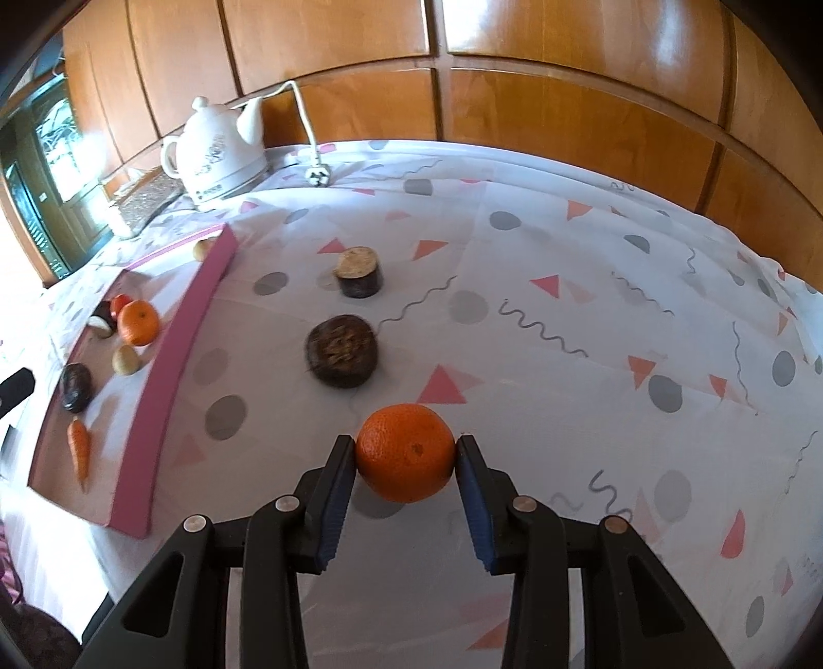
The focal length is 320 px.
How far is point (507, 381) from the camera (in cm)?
17.1
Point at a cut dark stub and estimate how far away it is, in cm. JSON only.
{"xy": [359, 278], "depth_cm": 20.3}
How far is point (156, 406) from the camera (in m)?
0.154
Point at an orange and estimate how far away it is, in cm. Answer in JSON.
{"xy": [405, 457], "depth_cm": 10.4}
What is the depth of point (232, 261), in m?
0.270
